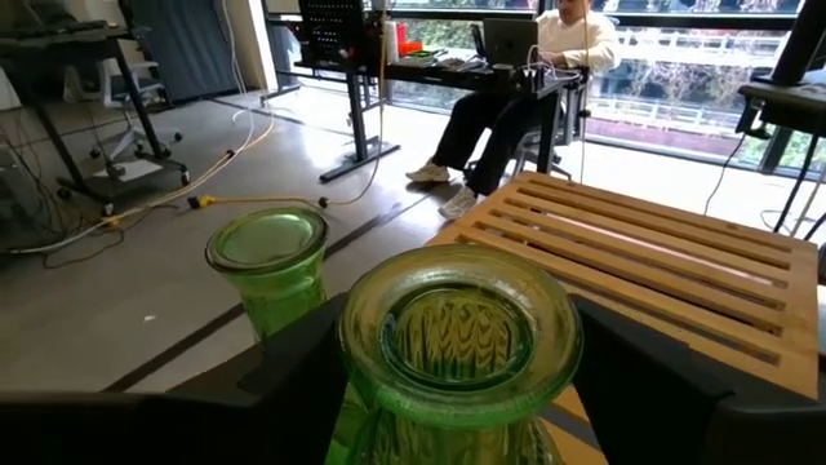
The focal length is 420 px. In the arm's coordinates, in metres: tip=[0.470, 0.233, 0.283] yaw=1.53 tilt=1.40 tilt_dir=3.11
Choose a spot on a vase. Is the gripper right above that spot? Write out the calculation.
Vase: at (460, 330)
Where the gripper would land: (455, 309)
Error right in the image: about -0.001 m
Error up in the image: about -0.019 m
Image right, in the arm's axes = (cos(yaw), sin(yaw)) = (cos(1.53), sin(1.53)) = (0.041, 0.999)
Image up, in the arm's axes = (-sin(yaw), cos(yaw)) = (-0.999, 0.041)
Move = error right * image right + error up * image up = -0.001 * (0.041, 0.999) + (-0.019) * (-0.999, 0.041) = (0.019, -0.002) m
New position = tip + move = (0.470, 0.233) + (0.019, -0.002) = (0.489, 0.231) m
Length of the move = sqrt(0.019^2 + (-0.002)^2) = 0.019 m
Lined up (within 0.02 m)? 0.019 < 0.02, so yes
